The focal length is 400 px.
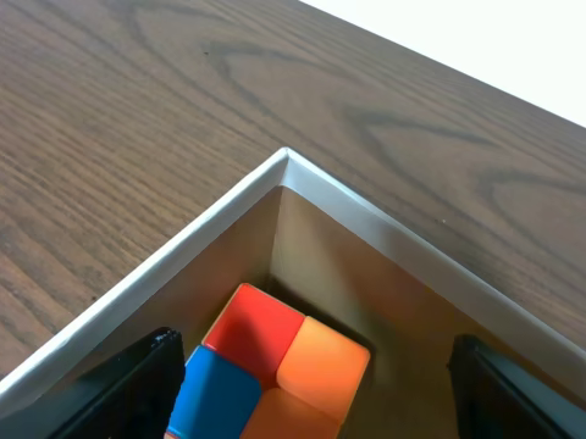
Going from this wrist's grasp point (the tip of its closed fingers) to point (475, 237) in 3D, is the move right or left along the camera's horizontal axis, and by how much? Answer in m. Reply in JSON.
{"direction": "right", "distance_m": 0.101}

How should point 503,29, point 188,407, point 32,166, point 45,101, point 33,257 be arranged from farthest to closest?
point 503,29 > point 45,101 > point 32,166 > point 33,257 > point 188,407

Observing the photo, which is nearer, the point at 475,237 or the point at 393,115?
the point at 475,237

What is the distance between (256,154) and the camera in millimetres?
238

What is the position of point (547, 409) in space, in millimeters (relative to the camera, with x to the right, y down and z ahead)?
(40, 30, 60)

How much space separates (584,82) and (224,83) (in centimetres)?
25.1

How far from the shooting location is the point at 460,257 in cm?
21.5

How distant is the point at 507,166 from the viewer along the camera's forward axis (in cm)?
25.9

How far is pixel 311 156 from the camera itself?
0.798 ft

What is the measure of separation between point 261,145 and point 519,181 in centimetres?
17.0

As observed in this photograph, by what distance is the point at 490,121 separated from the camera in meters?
0.28

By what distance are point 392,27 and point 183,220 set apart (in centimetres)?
22.7

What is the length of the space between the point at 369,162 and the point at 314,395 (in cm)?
16.0

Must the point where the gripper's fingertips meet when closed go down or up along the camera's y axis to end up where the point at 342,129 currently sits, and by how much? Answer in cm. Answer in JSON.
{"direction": "up", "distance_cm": 9.3}

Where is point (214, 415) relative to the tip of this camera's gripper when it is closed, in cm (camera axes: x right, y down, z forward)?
(-2.7, 2.1, 1.8)

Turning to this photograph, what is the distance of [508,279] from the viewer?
211mm

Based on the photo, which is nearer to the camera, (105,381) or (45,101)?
(105,381)

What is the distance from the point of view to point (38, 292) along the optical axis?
0.18m

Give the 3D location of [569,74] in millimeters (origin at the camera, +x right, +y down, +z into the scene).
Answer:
(195, -102, 266)

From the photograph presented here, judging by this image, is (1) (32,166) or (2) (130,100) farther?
(2) (130,100)

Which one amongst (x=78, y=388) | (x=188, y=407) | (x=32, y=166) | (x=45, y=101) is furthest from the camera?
(x=45, y=101)

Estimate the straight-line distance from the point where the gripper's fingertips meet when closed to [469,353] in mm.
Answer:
36

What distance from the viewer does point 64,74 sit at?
0.26 m

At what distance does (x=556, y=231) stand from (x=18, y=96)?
13.13 inches

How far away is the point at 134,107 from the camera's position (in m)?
0.25

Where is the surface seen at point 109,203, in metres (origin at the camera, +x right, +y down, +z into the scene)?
(-0.095, -0.009, 0.209)

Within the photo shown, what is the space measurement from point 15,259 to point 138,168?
0.236 ft
